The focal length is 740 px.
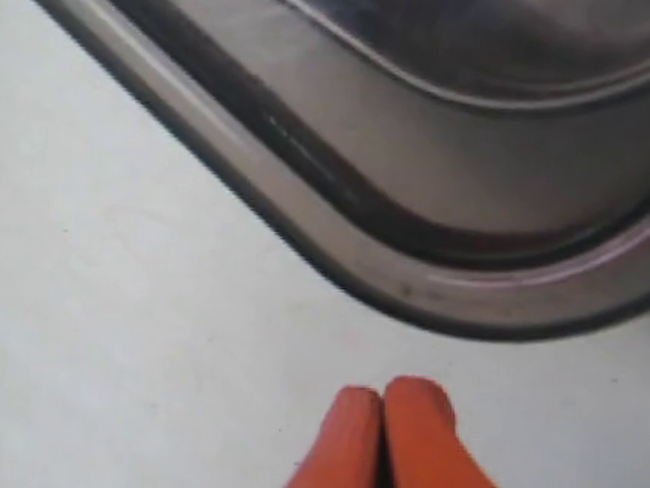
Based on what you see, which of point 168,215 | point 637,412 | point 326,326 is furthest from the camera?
point 168,215

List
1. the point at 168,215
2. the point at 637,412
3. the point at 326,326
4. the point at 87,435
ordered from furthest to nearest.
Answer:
the point at 87,435, the point at 168,215, the point at 326,326, the point at 637,412

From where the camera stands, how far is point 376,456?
0.10m

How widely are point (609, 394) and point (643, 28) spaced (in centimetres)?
7.8

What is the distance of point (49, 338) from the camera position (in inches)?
9.79

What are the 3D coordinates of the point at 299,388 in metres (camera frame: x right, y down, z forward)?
(-0.007, 0.039, 0.202)

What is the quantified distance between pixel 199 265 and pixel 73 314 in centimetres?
5.4

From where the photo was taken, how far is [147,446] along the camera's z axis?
23.3 centimetres

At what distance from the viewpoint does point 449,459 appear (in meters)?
0.09

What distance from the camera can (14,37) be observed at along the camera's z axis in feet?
0.78

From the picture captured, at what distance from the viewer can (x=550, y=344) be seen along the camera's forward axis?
0.542 feet

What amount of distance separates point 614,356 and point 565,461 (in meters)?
0.03

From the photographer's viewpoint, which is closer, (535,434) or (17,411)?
(535,434)

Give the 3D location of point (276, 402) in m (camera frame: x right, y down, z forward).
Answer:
(-0.013, 0.043, 0.206)

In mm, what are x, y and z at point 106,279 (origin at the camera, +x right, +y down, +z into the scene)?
(-66, 11, 233)

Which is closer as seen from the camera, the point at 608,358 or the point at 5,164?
the point at 608,358

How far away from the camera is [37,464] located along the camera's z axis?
26.0 cm

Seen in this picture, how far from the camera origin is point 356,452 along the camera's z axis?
93 mm

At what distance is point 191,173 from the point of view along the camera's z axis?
0.21 meters

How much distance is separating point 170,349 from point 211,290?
0.081 ft

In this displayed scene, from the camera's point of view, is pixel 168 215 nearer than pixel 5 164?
Yes

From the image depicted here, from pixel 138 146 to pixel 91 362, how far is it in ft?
0.23
